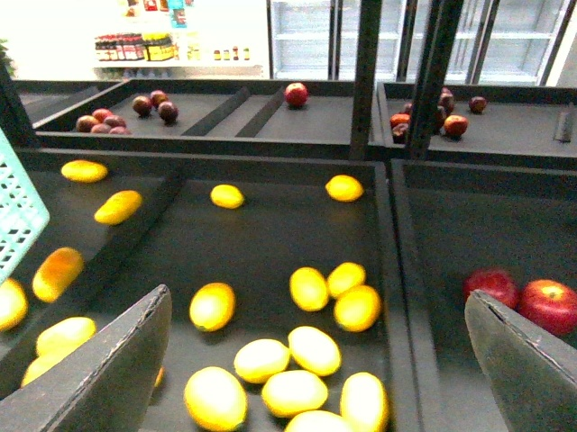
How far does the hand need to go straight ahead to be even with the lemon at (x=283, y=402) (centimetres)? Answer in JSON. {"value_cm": 19.0}
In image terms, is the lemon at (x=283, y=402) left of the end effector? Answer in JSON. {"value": true}
